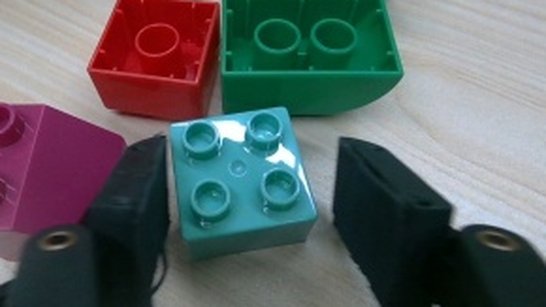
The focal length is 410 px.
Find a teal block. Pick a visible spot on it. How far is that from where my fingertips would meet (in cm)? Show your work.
Where the fingertips would meet: at (250, 164), depth ≈ 11.2 cm
Teal block: at (243, 196), depth ≈ 9.7 cm
Forward = object depth − fingertip depth = 9.7 − 11.2 = -1.5 cm
Right of the fingertips ≈ -0.3 cm
Down from the fingertips ≈ 0.7 cm
Total distance = √(forward² + right² + down²) = √((-1.5)² + (-0.3)² + 0.7²) = 1.7 cm
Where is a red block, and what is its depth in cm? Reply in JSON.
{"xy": [155, 55], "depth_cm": 11.5}
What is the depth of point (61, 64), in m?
0.144
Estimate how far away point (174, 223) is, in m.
0.112
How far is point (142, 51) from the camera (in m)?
0.116
